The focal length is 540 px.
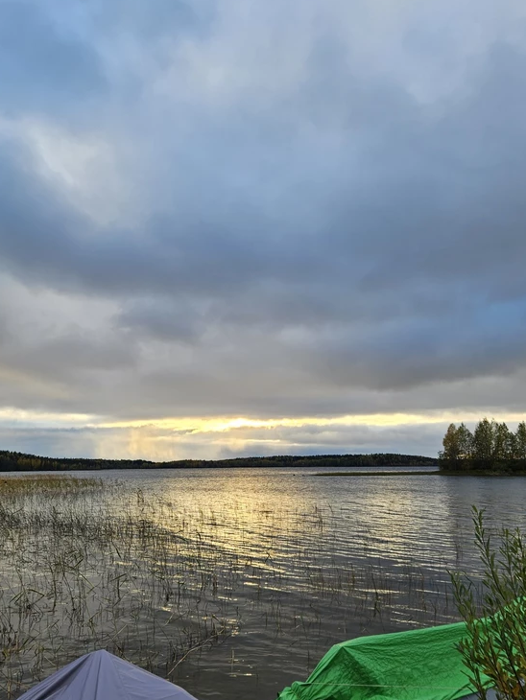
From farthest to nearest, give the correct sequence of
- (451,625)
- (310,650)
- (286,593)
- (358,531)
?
(358,531), (286,593), (310,650), (451,625)

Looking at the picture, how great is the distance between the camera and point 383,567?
18260 millimetres

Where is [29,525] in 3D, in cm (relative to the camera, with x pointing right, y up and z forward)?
(-1091, -827, 2422)

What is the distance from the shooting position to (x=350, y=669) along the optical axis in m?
6.80

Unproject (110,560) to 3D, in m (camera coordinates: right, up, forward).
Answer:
(-5.42, -7.58, 18.42)

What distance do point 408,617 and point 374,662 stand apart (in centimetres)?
678

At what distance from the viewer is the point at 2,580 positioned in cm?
1504

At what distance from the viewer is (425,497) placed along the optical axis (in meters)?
49.6

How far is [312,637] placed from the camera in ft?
37.6

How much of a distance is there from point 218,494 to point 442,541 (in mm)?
32136

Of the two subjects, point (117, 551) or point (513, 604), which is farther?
point (117, 551)

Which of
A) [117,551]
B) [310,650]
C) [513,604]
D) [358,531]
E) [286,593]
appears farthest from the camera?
[358,531]

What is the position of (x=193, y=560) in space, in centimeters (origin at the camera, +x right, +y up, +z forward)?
(-256, -780, 1902)

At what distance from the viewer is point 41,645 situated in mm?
10406

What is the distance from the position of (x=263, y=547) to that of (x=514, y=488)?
49482mm

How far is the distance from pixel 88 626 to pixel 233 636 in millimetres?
3320

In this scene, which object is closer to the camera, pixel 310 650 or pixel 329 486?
pixel 310 650

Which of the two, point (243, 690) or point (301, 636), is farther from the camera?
point (301, 636)

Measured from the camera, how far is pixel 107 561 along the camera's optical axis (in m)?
18.3

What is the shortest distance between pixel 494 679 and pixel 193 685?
770cm

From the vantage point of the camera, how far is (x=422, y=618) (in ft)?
41.9

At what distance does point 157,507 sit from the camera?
35907mm

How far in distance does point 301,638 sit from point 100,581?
23.3 feet
